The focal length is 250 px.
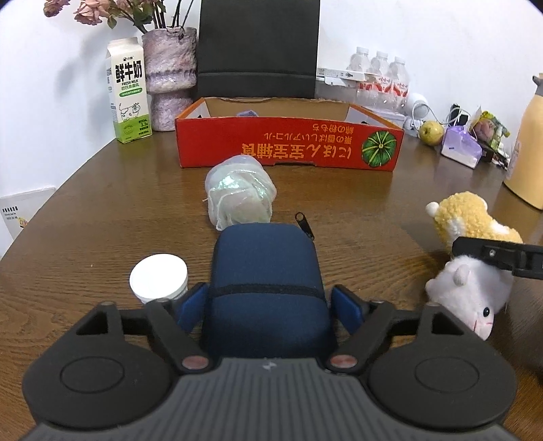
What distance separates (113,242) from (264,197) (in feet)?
0.494

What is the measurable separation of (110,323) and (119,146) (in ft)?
1.638

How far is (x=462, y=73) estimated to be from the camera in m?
0.567

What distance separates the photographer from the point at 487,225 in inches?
5.88

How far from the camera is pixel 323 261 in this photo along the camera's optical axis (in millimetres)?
201

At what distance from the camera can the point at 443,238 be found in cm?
18.8

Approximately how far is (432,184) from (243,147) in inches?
12.04

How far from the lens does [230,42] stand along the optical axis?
426 mm

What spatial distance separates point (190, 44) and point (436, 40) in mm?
735

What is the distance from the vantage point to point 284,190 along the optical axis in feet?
0.967

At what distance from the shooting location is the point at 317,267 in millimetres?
156

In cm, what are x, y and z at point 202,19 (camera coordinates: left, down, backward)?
(14.2, -43.4, -38.4)

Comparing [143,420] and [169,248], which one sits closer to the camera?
[143,420]

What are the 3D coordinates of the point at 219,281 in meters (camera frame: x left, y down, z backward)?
(0.029, 0.031, -0.139)

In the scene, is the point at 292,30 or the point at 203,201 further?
the point at 292,30

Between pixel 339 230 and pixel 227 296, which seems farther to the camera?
pixel 339 230

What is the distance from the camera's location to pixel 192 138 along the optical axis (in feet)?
1.025

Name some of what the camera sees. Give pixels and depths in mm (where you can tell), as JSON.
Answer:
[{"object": "yellow flask", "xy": [529, 142]}, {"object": "red cardboard box", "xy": [288, 149], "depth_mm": 336}, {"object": "navy zip pouch", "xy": [268, 271], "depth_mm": 142}, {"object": "milk carton", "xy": [128, 91], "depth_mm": 409}, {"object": "white-lidded jar", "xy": [158, 281], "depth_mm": 153}, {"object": "pear", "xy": [430, 132], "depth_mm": 526}]
